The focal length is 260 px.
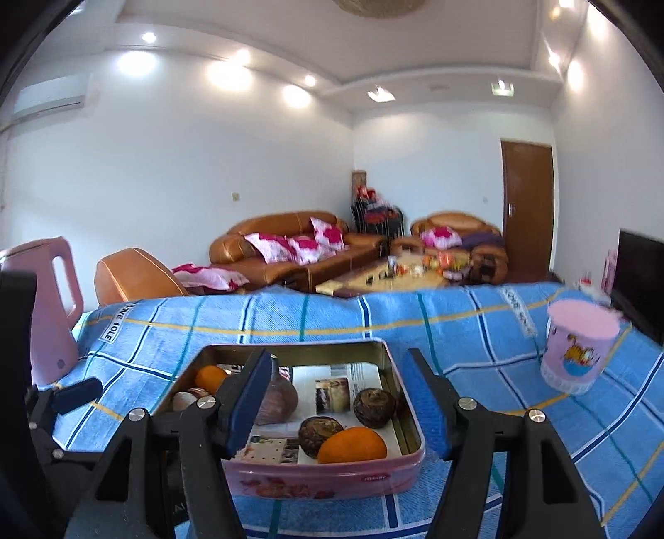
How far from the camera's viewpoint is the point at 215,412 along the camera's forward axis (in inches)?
2.79

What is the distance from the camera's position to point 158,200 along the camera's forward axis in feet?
5.816

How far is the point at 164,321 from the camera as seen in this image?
0.309 metres

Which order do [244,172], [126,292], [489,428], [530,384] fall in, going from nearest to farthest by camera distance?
[489,428] < [530,384] < [126,292] < [244,172]

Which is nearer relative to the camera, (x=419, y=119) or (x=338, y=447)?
(x=338, y=447)

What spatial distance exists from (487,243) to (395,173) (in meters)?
1.989

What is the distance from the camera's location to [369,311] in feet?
1.027

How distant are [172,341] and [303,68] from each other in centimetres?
350.8

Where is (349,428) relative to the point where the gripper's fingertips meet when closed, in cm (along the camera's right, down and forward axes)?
(0.9, 5.9, 2.1)

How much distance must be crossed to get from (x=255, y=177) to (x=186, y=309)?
8.979ft

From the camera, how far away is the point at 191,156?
1.936 metres

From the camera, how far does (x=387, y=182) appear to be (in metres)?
4.049

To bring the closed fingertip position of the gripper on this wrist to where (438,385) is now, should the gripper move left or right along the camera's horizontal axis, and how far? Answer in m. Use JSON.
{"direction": "right", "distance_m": 0.038}

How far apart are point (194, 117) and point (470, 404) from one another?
2.841 m

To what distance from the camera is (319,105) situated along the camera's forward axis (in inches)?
128.80

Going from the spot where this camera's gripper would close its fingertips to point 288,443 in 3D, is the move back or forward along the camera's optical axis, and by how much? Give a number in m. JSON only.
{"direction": "forward", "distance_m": 0.052}

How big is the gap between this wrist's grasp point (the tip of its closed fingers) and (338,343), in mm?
131

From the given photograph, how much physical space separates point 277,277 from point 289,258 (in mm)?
376

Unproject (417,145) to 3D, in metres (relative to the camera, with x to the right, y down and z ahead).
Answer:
(1.366, -2.332, 3.620)

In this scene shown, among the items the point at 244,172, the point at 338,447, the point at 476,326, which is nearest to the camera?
the point at 338,447

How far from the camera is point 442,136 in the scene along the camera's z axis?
3353 mm

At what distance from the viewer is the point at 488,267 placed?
2.564 metres

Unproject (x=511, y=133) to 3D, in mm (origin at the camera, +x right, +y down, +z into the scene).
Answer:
(2743, -2377, 2725)

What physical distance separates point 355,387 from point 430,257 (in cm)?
191.3

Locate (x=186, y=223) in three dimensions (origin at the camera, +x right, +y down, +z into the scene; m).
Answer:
(-1.392, -0.585, 2.065)

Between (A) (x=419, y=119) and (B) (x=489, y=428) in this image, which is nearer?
(B) (x=489, y=428)

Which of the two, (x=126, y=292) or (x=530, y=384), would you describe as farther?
(x=126, y=292)
